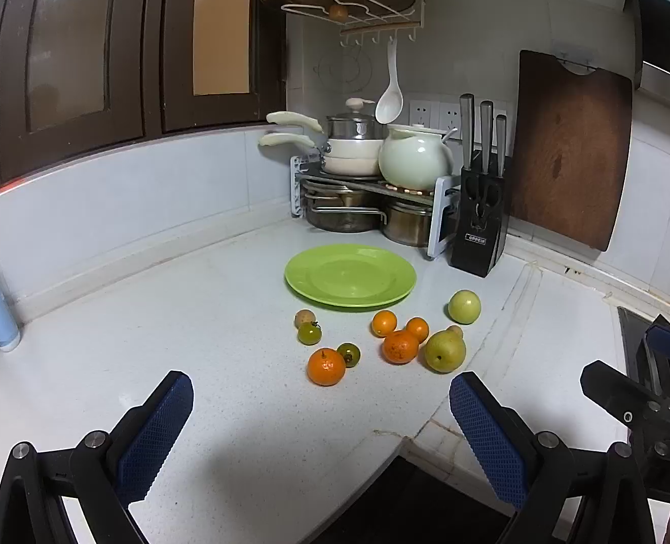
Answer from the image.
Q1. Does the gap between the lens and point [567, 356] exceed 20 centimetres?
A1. Yes

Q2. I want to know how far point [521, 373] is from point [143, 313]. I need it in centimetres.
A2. ~55.7 centimetres

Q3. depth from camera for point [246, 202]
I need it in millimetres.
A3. Close to 727 millimetres.

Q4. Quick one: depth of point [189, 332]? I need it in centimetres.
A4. Roughly 39.5 centimetres from the viewpoint.

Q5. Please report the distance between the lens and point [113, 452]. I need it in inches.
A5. I'd estimate 2.1 inches.

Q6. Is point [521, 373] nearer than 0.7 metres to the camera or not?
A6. Yes

